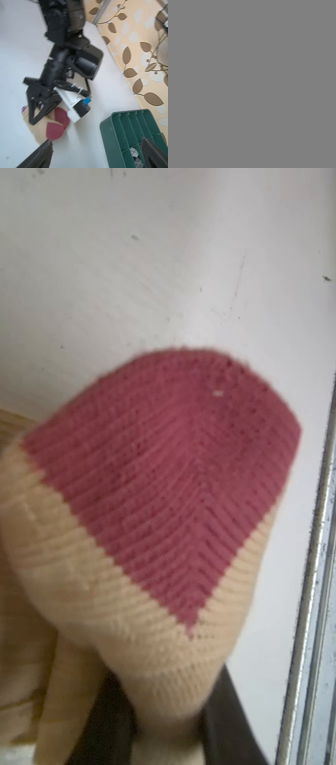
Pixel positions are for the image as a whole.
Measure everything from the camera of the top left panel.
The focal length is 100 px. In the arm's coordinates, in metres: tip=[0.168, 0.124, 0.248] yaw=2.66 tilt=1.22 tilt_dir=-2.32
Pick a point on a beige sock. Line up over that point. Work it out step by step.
Beige sock: pixel (53, 129)
Spot straight below the gripper: (38, 163)
Offset right in the picture ≈ 0.002 m
Offset up in the picture ≈ 0.060 m
Picture right, in the arm's axes = (cos(yaw), sin(yaw)) = (cos(2.66), sin(2.66)) = (-0.886, 0.463)
Picture up, in the arm's axes = (-sin(yaw), cos(yaw)) = (-0.463, -0.886)
Move = offset right * picture right + offset up * picture up = 0.002 * (-0.886, 0.463) + 0.060 * (-0.463, -0.886) = (-0.030, -0.052) m
New position = tip + move = (0.168, 0.124) + (-0.030, -0.052) = (0.138, 0.072) m
Length of the move = sqrt((-0.030)^2 + (-0.052)^2) = 0.060 m
Lined up already (within 0.02 m)? 0.060 >= 0.02, so no
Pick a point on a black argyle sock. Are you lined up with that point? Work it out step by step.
Black argyle sock: pixel (136, 157)
Spot straight below the gripper: (38, 163)
Offset right in the picture ≈ 0.297 m
Offset up in the picture ≈ 0.020 m
Picture right, in the arm's axes = (cos(yaw), sin(yaw)) = (cos(2.66), sin(2.66)) = (-0.886, 0.463)
Picture up, in the arm's axes = (-sin(yaw), cos(yaw)) = (-0.463, -0.886)
Move = offset right * picture right + offset up * picture up = 0.297 * (-0.886, 0.463) + 0.020 * (-0.463, -0.886) = (-0.272, 0.120) m
New position = tip + move = (0.168, 0.124) + (-0.272, 0.120) = (-0.104, 0.244) m
Length of the move = sqrt((-0.272)^2 + 0.120^2) = 0.297 m
Lined up (within 0.02 m)? 0.297 >= 0.02, so no
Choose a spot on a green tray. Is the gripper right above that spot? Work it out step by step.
Green tray: pixel (106, 132)
Spot straight below the gripper: (38, 163)
Offset right in the picture ≈ 0.185 m
Offset up in the picture ≈ 0.086 m
Picture right, in the arm's axes = (cos(yaw), sin(yaw)) = (cos(2.66), sin(2.66)) = (-0.886, 0.463)
Picture up, in the arm's axes = (-sin(yaw), cos(yaw)) = (-0.463, -0.886)
Move = offset right * picture right + offset up * picture up = 0.185 * (-0.886, 0.463) + 0.086 * (-0.463, -0.886) = (-0.204, 0.009) m
New position = tip + move = (0.168, 0.124) + (-0.204, 0.009) = (-0.036, 0.133) m
Length of the move = sqrt((-0.204)^2 + 0.009^2) = 0.204 m
Lined up (within 0.02 m)? 0.204 >= 0.02, so no
